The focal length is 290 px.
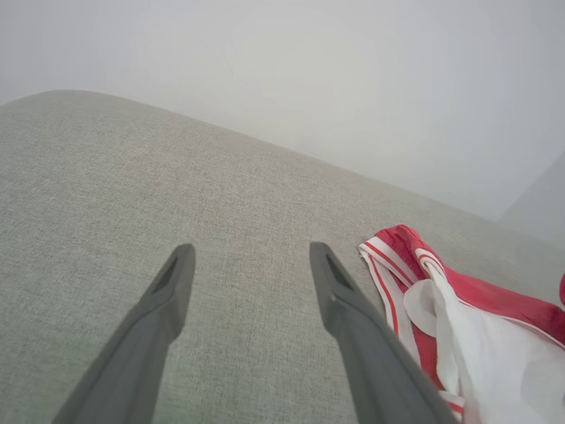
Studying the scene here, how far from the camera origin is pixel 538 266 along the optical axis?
1.345ft

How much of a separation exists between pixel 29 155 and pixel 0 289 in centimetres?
15.5

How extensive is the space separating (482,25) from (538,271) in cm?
43.4

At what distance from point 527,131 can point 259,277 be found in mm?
727

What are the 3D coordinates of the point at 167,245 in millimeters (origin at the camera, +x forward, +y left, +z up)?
(214, 88, -26)

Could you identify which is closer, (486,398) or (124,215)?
(486,398)

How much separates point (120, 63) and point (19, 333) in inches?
23.37

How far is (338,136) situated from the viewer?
656mm

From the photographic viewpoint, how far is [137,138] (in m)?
0.324

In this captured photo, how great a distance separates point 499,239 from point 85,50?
31.92 inches

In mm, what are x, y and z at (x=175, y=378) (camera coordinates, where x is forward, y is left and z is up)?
(151, 60, -93)

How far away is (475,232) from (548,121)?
421mm

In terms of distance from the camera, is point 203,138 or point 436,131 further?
point 436,131

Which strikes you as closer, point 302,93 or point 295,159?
point 295,159

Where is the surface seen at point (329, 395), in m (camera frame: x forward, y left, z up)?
(0.174, -0.029, -0.114)

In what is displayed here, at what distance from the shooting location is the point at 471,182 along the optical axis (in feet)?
2.367

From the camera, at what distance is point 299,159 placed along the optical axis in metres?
0.437

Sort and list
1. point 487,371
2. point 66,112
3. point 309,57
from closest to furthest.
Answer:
point 487,371 → point 66,112 → point 309,57

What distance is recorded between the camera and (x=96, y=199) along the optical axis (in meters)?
0.228

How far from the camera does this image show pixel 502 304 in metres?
0.274

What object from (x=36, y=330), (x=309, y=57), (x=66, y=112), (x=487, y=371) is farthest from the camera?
(x=309, y=57)

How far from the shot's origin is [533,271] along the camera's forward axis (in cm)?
38.9

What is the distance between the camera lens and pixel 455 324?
0.192m
